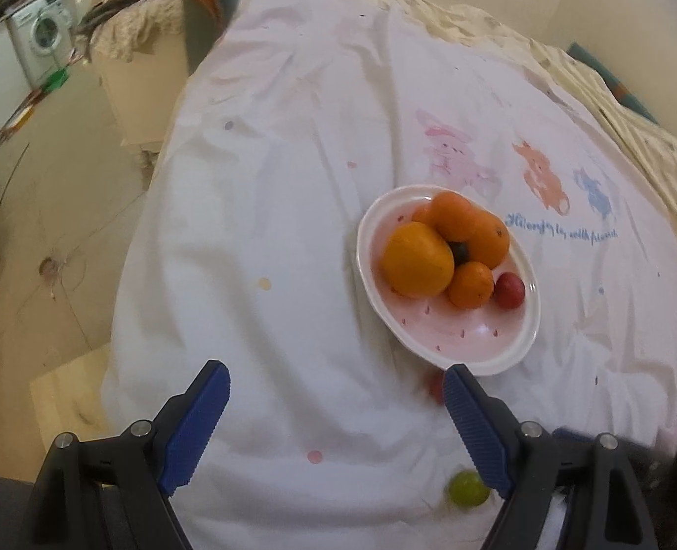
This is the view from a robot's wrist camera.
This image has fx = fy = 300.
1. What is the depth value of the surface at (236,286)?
Close to 20.7 cm.
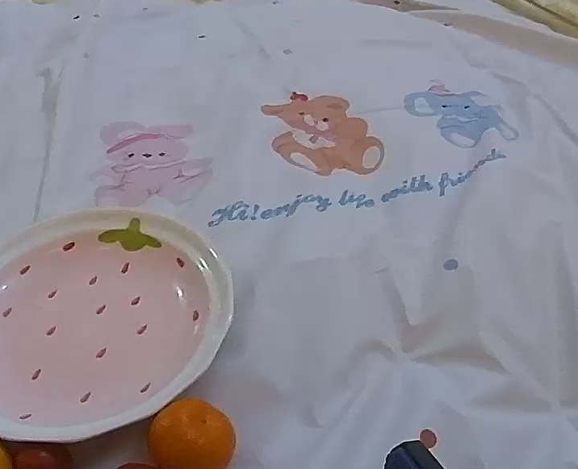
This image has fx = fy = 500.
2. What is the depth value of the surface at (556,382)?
Close to 26.6 cm.
